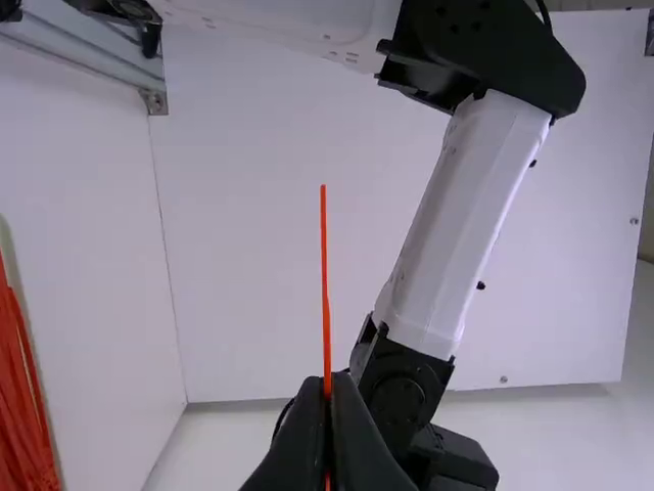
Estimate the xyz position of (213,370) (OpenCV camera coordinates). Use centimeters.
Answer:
(-25.4, 26.5, 87.9)

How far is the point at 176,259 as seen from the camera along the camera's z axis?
0.815 meters

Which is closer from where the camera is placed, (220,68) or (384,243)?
(220,68)

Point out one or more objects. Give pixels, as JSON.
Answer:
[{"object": "strap", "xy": [324, 287]}]

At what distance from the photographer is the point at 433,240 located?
0.878ft

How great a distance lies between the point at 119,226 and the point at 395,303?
51.5 centimetres

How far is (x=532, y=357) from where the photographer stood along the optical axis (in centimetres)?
89.6

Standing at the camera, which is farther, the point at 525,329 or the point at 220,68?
the point at 525,329

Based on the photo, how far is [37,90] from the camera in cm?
44.9

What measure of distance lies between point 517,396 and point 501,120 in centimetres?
83.4

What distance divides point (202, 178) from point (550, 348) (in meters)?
0.832

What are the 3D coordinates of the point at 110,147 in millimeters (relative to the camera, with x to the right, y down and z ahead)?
(-330, -156, 604)

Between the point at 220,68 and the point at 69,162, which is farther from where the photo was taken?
the point at 220,68

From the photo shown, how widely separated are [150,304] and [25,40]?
450 millimetres

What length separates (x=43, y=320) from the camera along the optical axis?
44.2 centimetres

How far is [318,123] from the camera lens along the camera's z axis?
2.518ft

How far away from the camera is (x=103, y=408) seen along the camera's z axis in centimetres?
55.9

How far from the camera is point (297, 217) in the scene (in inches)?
31.81
